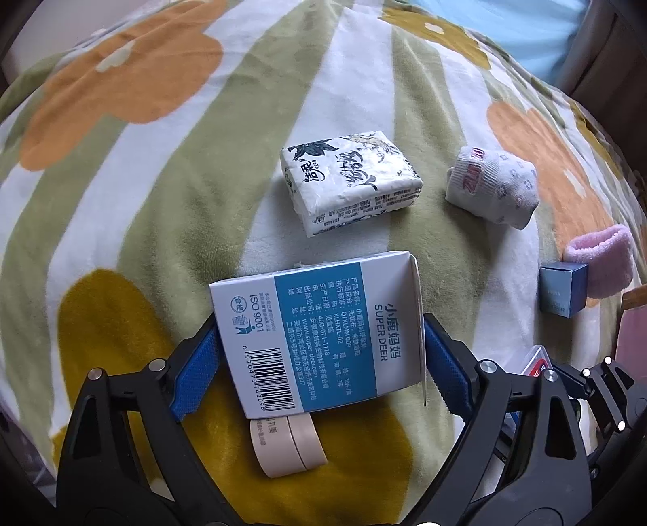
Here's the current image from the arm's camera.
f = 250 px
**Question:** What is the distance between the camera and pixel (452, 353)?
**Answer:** About 3.1 inches from the camera.

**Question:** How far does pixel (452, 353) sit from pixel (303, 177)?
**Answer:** Around 3.8 inches.

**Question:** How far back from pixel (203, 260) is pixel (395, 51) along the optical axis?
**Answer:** Pixel (395, 51) sits 3.6 inches further back.

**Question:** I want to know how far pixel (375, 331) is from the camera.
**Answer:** Roughly 3.8 inches.

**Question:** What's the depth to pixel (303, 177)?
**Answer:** Maybe 4.4 inches.

